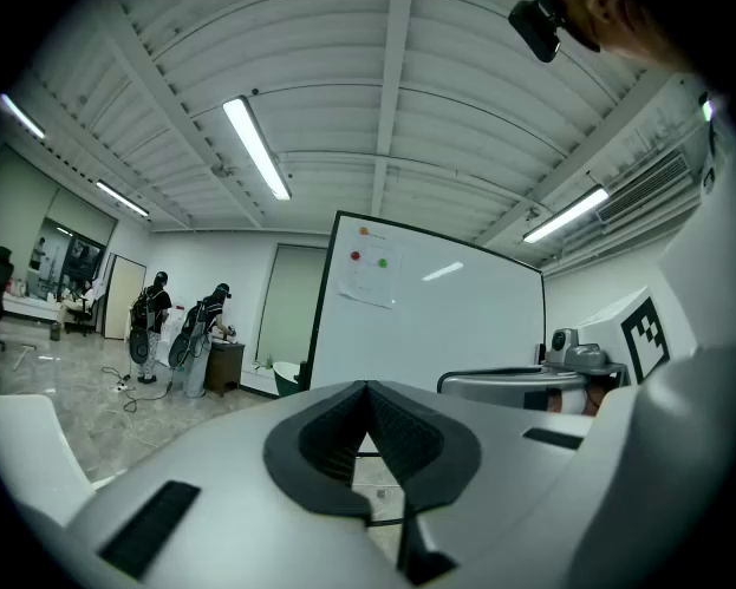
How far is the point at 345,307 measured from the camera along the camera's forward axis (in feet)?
1.959

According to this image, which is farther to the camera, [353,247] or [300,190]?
[300,190]

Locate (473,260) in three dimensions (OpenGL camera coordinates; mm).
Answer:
(468, 153, -726)

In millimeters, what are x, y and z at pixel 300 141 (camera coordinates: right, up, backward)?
(-642, 1491, -1350)

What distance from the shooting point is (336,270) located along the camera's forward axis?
2.016 ft

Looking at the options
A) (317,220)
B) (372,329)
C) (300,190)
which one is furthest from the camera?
(317,220)

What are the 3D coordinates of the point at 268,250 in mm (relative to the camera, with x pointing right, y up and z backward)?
(-1811, 807, -2965)

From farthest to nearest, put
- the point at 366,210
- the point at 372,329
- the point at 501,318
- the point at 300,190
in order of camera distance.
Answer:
the point at 366,210 → the point at 300,190 → the point at 501,318 → the point at 372,329

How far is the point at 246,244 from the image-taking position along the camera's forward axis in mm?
2931

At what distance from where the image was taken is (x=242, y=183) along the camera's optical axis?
1.898 metres

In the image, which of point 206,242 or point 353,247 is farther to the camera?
point 206,242

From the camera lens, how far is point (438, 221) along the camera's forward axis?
2.384 metres

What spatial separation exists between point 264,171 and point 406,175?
4.729 ft

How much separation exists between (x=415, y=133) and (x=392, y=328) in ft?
5.312

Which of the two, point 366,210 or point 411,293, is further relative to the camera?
point 366,210

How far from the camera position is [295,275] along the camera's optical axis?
299.2 cm

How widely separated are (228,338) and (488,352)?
137.65 inches

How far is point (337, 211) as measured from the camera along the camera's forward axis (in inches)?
26.00

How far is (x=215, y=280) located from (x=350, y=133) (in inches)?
129.90

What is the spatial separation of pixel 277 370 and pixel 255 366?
0.939 m

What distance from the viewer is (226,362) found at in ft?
6.947

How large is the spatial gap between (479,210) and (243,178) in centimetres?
309.5

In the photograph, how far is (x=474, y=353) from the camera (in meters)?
0.648
